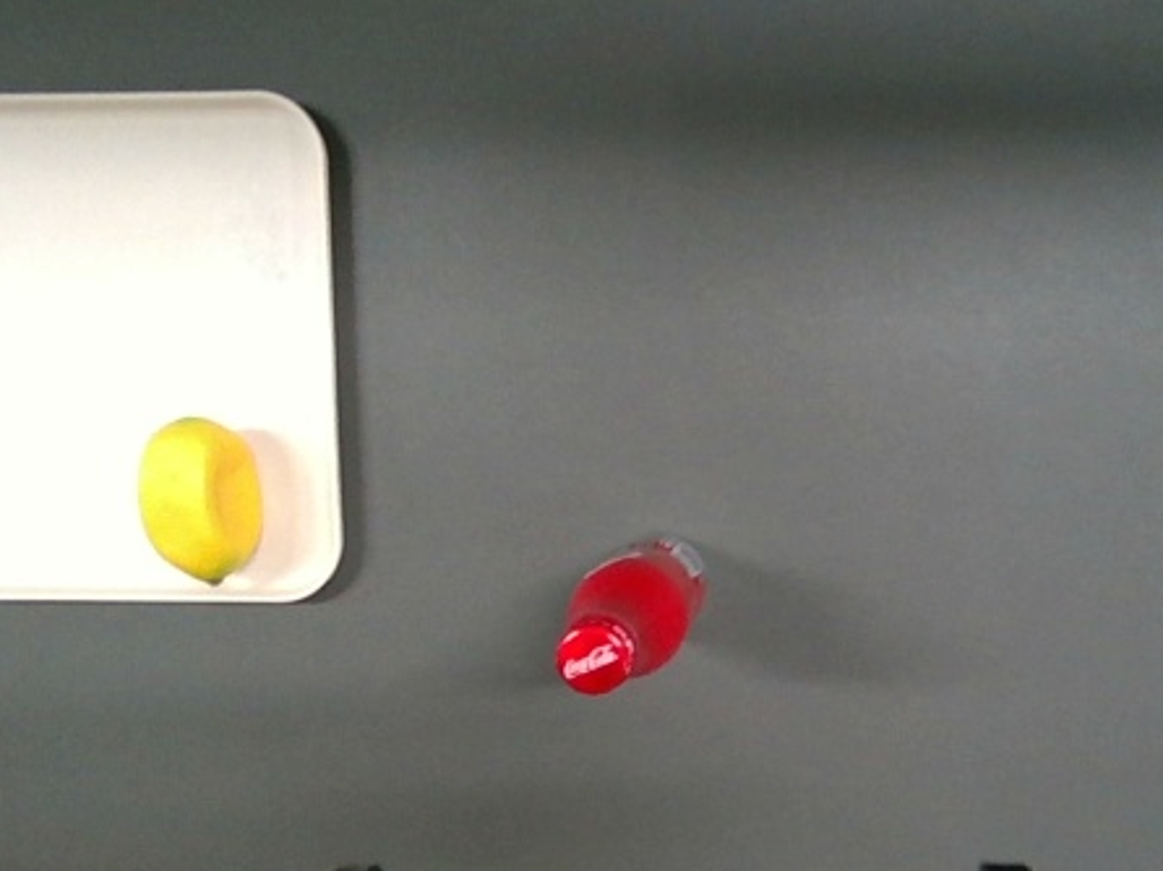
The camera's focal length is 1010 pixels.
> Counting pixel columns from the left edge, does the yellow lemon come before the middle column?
yes
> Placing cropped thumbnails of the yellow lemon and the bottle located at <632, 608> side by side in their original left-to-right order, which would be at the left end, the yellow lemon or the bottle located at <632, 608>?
the yellow lemon
